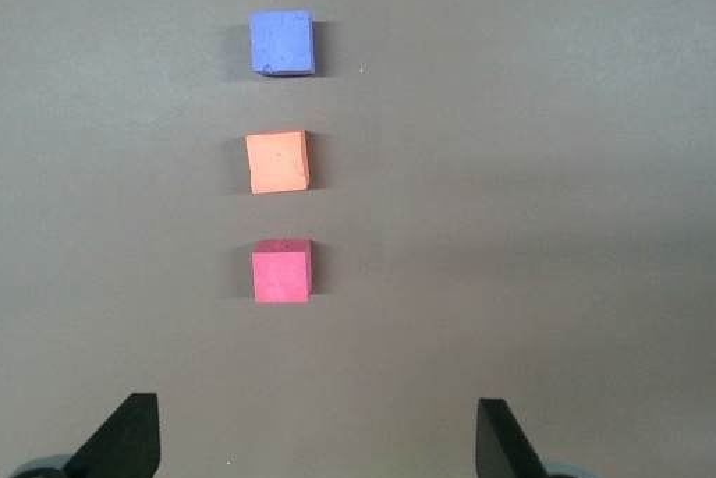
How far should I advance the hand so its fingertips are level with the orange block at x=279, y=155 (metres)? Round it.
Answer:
Around 0.42 metres forward.
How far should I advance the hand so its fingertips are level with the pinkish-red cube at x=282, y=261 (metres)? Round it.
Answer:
Around 0.43 metres forward.
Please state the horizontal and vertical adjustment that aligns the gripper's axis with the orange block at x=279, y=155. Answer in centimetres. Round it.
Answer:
It's 7 centimetres to the left and 10 centimetres up.
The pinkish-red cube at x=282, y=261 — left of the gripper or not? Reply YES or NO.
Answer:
YES
